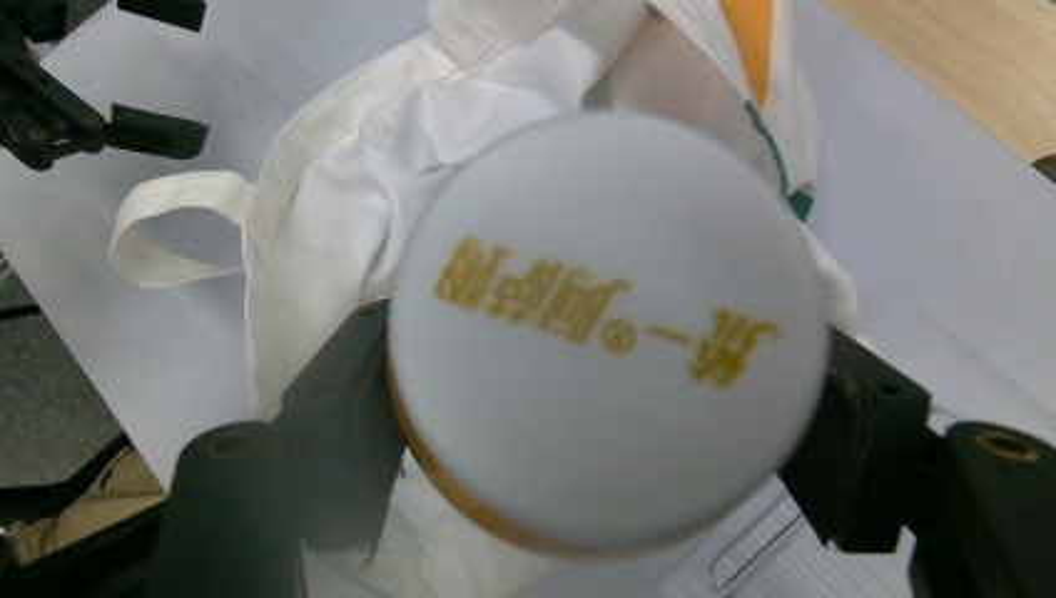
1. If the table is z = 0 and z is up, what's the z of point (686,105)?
7.4 centimetres
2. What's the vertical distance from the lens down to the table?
32.1 centimetres
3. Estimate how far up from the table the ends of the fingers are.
20.8 centimetres
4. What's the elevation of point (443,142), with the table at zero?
5.6 centimetres
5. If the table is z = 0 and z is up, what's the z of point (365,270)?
7.0 centimetres
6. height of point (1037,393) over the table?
0.0 centimetres
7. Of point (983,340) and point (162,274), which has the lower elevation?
Point (983,340)
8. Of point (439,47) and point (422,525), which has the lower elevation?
Point (439,47)
